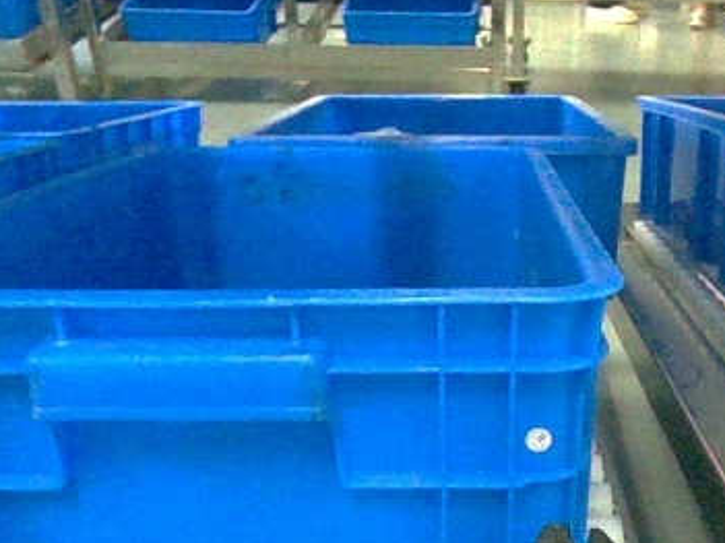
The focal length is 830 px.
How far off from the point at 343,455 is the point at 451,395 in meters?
0.048

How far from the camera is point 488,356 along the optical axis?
0.971 ft

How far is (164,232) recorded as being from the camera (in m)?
0.716

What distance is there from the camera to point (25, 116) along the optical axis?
1.214 metres

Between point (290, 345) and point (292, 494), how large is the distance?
0.067 m

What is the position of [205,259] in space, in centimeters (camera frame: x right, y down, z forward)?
(-13.2, -0.9, 74.2)

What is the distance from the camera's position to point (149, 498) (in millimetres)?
333

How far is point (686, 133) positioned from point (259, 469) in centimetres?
75.4

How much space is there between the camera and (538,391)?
0.987ft

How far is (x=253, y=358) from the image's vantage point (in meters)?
0.293

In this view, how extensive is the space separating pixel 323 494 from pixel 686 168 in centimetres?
73.6

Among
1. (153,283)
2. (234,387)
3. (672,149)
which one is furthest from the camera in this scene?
(672,149)

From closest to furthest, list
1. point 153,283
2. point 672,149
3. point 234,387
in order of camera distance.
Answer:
point 234,387 < point 153,283 < point 672,149

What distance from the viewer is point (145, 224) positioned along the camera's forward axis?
2.246 feet

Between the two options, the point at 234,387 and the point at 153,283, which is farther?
the point at 153,283

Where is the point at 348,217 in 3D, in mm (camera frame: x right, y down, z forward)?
(-11, -44, 719)

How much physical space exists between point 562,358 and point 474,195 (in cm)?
41.6

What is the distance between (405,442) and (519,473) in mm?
46

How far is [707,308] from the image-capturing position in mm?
757

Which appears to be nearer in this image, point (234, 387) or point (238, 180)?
point (234, 387)

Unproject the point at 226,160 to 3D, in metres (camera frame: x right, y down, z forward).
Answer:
(-0.110, -0.090, 0.722)

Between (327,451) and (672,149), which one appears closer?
(327,451)

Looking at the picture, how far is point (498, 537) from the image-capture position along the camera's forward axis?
320mm
